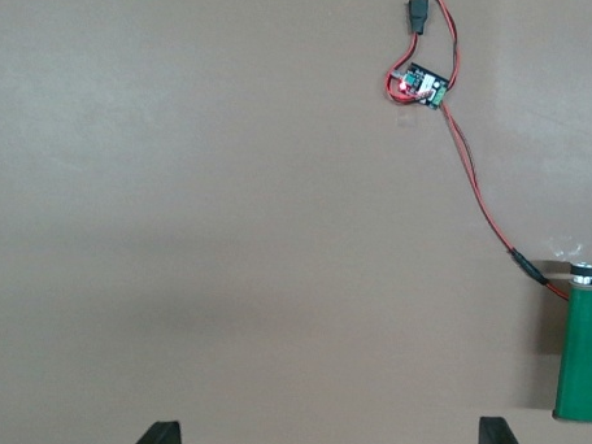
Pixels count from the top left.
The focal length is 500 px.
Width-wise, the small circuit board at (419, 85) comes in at 36 mm.
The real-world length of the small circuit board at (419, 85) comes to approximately 51 mm.
